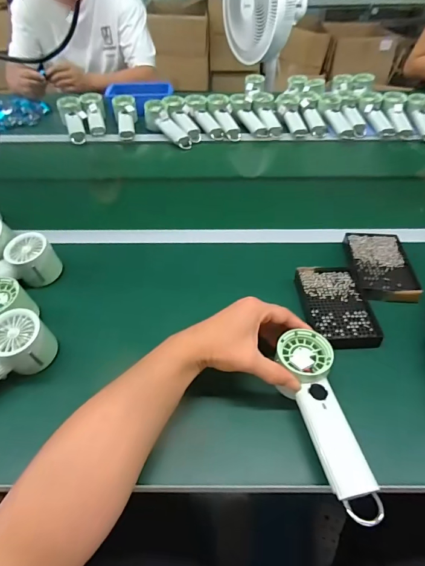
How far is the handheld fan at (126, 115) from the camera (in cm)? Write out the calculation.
Edges: (122, 95), (129, 140)
Real size ≈ 13.0 cm
Apparent size = √((129 − 122)² + (140 − 95)²) = 46 px
Focal length ≈ 350 px
Distance = focal length × real size ÷ apparent size = 350 × 13.0 ÷ 46 = 98.9 cm
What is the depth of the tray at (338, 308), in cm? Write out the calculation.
Edges: (296, 270), (380, 344)
Real size ≈ 16.7 cm
Apparent size = √((380 − 296)² + (344 − 270)²) = 112 px
Distance = focal length × real size ÷ apparent size = 350 × 16.7 ÷ 112 = 52.2 cm
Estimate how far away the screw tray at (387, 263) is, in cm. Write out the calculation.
Edges: (345, 234), (418, 301)
Real size ≈ 16.0 cm
Apparent size = √((418 − 345)² + (301 − 234)²) = 99 px
Distance = focal length × real size ÷ apparent size = 350 × 16.0 ÷ 99 = 56.6 cm
